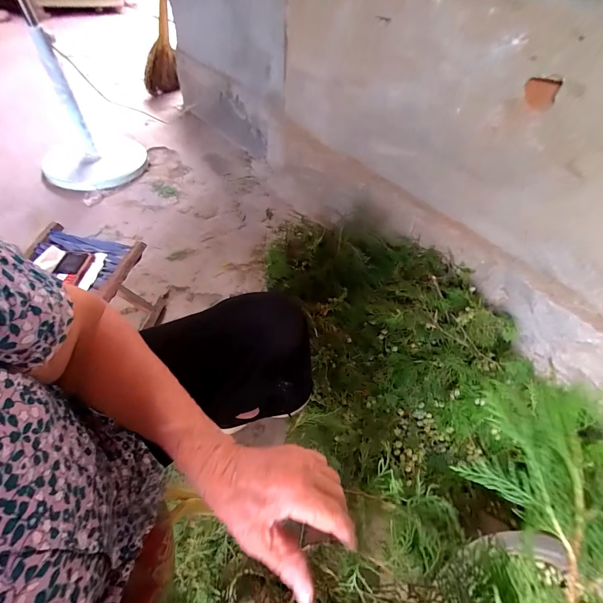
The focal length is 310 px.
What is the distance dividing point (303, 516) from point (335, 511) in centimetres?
2.7

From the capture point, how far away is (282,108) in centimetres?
103.0

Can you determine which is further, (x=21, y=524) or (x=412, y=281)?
(x=412, y=281)

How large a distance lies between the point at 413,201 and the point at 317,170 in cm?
35.6

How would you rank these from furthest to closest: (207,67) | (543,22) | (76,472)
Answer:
1. (207,67)
2. (543,22)
3. (76,472)

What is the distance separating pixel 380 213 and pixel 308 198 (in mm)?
288

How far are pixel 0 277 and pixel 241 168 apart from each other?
134.0 centimetres

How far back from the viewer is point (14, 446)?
203mm

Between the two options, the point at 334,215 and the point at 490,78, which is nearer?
the point at 490,78

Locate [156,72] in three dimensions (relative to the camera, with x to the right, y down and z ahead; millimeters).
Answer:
(-726, -1149, 1581)

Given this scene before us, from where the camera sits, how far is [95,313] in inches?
11.26

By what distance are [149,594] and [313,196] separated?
1.111 metres

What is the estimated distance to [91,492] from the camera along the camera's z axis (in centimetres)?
26.0

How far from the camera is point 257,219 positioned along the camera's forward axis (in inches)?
45.58

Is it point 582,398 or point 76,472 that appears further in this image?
point 582,398

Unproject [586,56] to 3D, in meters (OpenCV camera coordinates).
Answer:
(0.508, -0.437, 0.562)

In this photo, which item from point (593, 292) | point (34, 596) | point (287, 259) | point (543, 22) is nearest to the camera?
point (34, 596)

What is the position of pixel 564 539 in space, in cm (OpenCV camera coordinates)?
(14.8, 13.4, 17.7)

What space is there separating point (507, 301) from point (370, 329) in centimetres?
35.4

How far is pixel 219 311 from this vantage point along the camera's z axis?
40.5 cm

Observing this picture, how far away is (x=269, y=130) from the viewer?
1149 millimetres

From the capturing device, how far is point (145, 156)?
131.1cm

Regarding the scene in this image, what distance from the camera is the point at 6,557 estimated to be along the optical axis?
0.188 metres
